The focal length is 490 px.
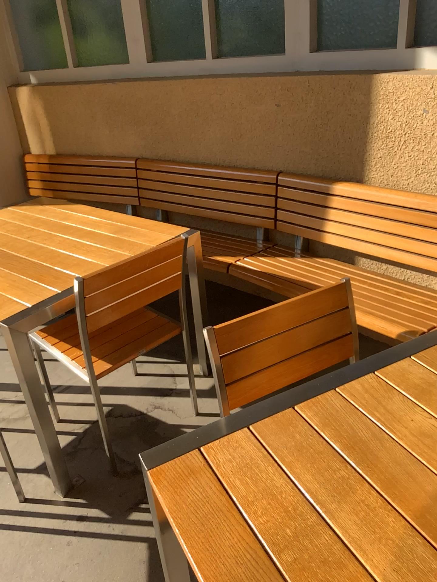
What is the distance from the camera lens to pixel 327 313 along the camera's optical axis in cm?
132

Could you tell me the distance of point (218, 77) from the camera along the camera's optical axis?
2.63 meters

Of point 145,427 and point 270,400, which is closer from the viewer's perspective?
point 270,400

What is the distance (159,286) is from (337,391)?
33.6 inches

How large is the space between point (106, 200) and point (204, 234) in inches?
34.6

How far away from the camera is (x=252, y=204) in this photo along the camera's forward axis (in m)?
2.70

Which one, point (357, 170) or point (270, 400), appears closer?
point (270, 400)

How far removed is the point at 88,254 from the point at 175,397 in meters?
0.78

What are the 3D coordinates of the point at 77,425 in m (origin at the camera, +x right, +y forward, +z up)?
(-0.62, 2.12, -0.59)

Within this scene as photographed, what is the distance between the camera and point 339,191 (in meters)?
2.27

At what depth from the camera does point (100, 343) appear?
188cm

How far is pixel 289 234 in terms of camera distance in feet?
8.47

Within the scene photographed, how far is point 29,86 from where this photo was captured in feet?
11.1

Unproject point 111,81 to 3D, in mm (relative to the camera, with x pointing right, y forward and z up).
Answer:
(-679, 3066, 1308)

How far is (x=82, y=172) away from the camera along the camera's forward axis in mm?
3398

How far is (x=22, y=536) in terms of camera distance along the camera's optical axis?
5.44 feet

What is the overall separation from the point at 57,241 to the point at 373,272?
1434 millimetres

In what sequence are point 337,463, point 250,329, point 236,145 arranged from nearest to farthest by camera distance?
point 337,463
point 250,329
point 236,145

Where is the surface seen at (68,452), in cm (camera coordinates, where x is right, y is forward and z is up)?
(-61, 198, -66)

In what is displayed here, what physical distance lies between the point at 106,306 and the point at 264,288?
1.05 m

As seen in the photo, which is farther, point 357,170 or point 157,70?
point 157,70

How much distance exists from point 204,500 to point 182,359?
1.73 m

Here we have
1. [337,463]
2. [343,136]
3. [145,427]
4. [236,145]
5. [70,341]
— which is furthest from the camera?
[236,145]
